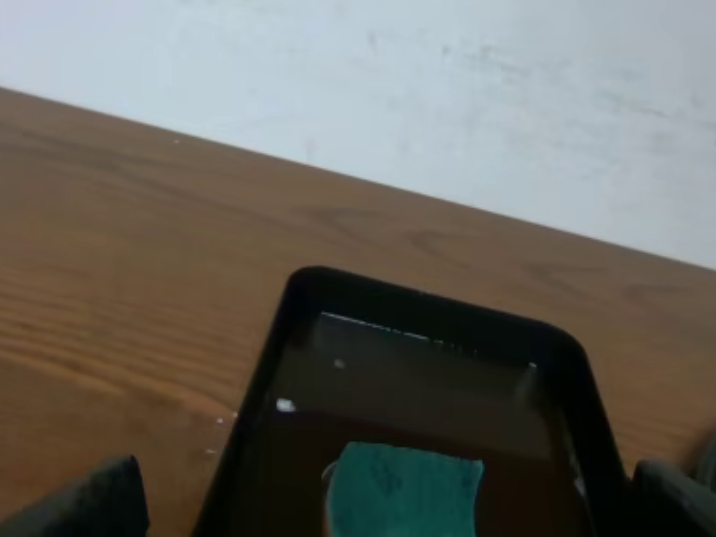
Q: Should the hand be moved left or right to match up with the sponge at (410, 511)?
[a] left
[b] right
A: b
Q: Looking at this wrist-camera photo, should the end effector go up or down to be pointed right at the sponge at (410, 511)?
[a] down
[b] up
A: a
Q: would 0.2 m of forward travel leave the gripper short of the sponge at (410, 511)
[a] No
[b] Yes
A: a
